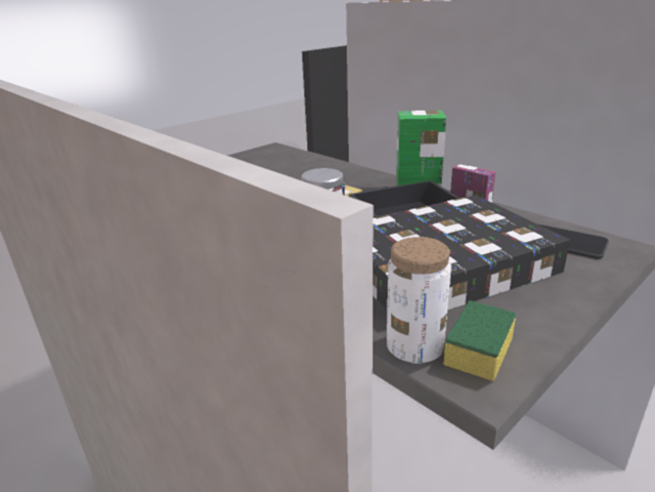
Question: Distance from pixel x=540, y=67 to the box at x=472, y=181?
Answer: ~41.3 cm

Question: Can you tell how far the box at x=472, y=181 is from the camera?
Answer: ~93.0 cm

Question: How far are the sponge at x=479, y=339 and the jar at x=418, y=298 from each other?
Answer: ~8.7 cm

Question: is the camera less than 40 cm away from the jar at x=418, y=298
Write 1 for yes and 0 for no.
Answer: 0

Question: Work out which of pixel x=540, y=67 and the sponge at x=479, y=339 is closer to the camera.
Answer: the sponge at x=479, y=339

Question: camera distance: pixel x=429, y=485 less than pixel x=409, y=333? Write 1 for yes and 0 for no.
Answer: 0

